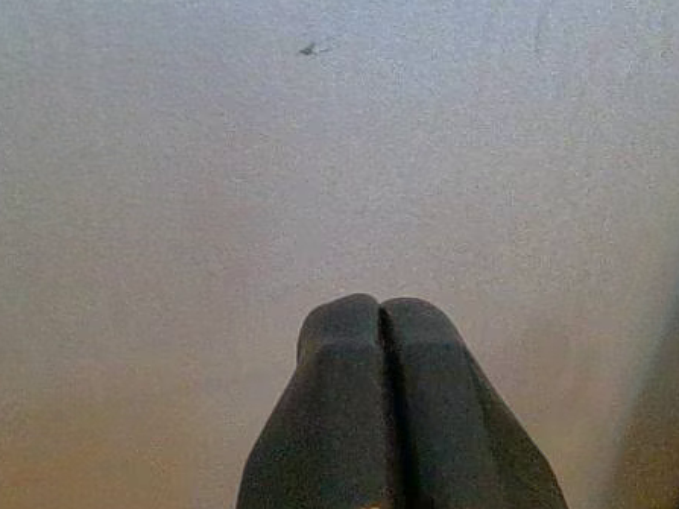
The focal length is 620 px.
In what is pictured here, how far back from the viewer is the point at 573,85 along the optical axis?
32.6 cm

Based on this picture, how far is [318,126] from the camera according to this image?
281mm

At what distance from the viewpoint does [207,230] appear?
0.281 m

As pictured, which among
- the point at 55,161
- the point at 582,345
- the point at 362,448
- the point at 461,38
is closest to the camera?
the point at 362,448

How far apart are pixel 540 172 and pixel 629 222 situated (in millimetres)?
89

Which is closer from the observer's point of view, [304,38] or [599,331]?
[304,38]

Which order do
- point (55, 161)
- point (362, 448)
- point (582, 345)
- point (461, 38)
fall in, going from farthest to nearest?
point (582, 345), point (461, 38), point (55, 161), point (362, 448)

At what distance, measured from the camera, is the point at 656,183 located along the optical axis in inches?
15.12

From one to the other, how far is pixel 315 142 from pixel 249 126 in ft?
0.105

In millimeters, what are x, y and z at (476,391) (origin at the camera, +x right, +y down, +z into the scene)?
(16, 16, 72)

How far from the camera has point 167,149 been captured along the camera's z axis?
0.846ft

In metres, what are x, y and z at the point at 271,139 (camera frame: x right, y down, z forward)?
(-0.030, -0.051, 0.274)

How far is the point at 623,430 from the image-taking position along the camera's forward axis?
504mm

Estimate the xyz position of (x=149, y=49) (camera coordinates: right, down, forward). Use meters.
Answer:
(-0.073, -0.079, 0.237)

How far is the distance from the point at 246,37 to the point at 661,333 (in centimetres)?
37.8

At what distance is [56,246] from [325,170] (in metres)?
0.123

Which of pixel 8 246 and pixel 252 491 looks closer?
pixel 252 491

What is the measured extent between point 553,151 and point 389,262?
0.356 feet

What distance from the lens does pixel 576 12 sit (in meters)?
0.306

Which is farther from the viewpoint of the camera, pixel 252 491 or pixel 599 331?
pixel 599 331

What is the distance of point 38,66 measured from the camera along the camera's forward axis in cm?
22.4

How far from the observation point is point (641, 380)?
48.0 centimetres

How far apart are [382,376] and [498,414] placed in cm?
1.4
